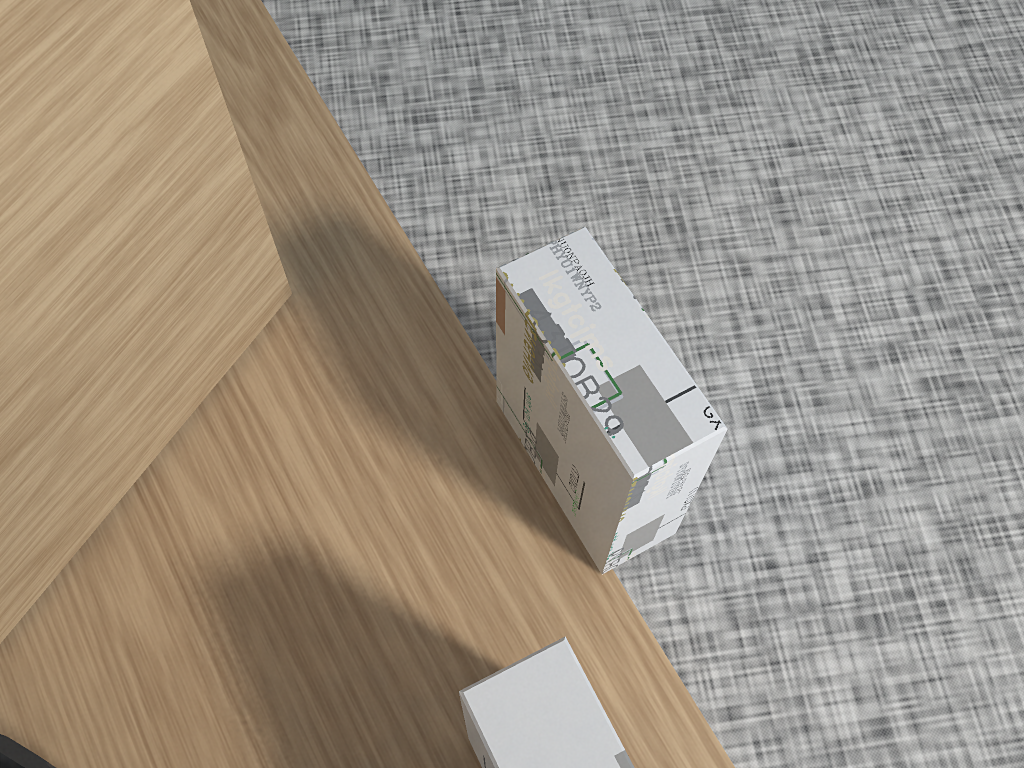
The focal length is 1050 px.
**Question:** i need the depth for the box at (599, 399)
In cm, please.
**Answer:** 26.7

**Question:** How far from the camera would you say the spot at (514, 407) is, in cm?
**Answer:** 34.1

**Question:** Can you estimate how far the box at (599, 399) is from the spot at (645, 149), in cm?
**Answer:** 17.9

**Question:** How far back from the lens is the spot at (234, 242), in cm?
**Answer:** 32.6

